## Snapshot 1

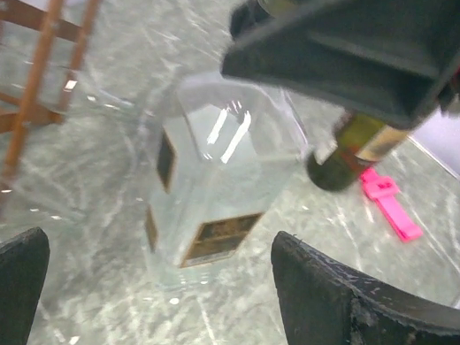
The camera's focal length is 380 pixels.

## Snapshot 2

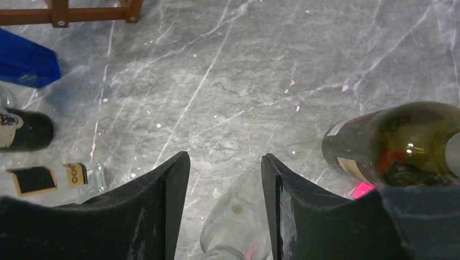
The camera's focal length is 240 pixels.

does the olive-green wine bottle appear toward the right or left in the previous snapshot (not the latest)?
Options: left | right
right
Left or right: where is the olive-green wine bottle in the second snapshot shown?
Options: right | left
left
